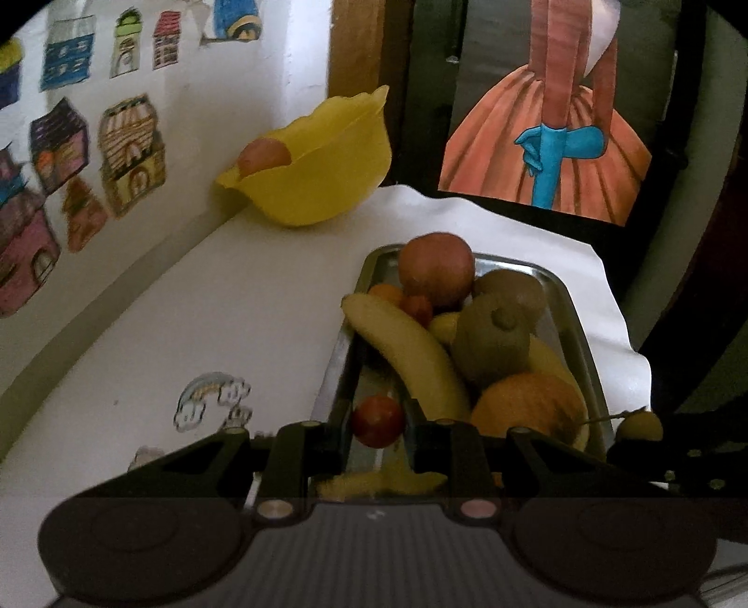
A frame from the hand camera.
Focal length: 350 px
Q: Should the robot plan a narrower path for the apple than for the small red fruit at (377, 421)?
A) yes
B) no
A: B)
Q: Sorting items by how far they are from the camera, farthest first, does the small red fruit at (377, 421) come after the apple?
A) no
B) yes
A: B)
Q: Which would leave more of the scene visible when the robot holds it up to its camera, the apple or the small red fruit at (377, 421)?
A) the small red fruit
B) the apple
A: A)
Q: If a lamp at the camera lit two equally pale objects, which would get more light, the small red fruit at (377, 421) or the apple?
A) the small red fruit
B) the apple
A: A)
Q: Suppose a half-photo thumbnail must exclude the part of the tray at (582, 346). Which half, right or left, should it show?
A) right
B) left
A: B)
Q: If the photo is cropped starting at the lower edge, would the apple be removed before the small red fruit at (377, 421)?
A) no
B) yes
A: A)
